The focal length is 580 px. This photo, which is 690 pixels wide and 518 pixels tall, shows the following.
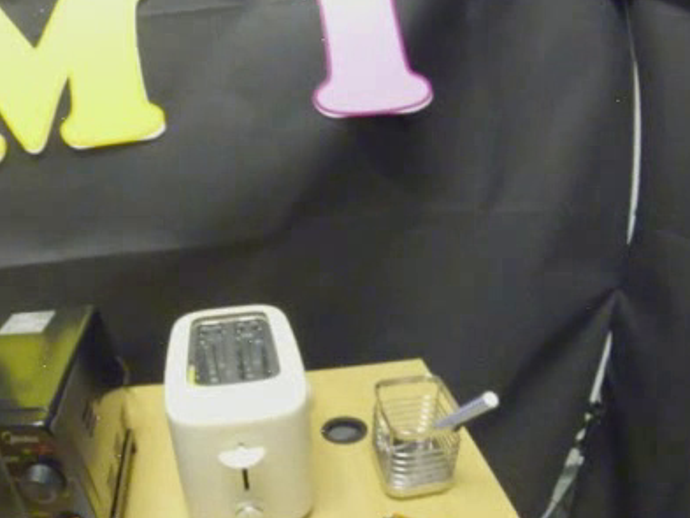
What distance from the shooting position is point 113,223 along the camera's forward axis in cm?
77.0

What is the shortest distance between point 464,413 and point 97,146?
2.065 ft

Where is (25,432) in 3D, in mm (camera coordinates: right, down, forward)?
(-225, 141, 340)

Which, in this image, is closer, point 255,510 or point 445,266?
point 255,510

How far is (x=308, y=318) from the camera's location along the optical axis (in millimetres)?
862

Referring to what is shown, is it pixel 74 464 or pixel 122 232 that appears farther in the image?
pixel 122 232

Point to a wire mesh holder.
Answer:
[413,434]

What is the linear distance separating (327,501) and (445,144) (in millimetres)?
586

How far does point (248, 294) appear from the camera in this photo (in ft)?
2.73

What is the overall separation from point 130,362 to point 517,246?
2.151 ft

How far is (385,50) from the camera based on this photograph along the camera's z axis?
774 mm

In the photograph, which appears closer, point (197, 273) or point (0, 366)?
point (0, 366)

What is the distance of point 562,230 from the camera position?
90.7 cm

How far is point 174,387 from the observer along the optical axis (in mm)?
447

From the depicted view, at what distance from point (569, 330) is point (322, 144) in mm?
577

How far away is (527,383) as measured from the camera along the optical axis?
98.7 cm

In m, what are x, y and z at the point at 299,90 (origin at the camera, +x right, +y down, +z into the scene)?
(-0.055, -0.272, 0.773)

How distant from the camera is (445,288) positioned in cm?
89.6
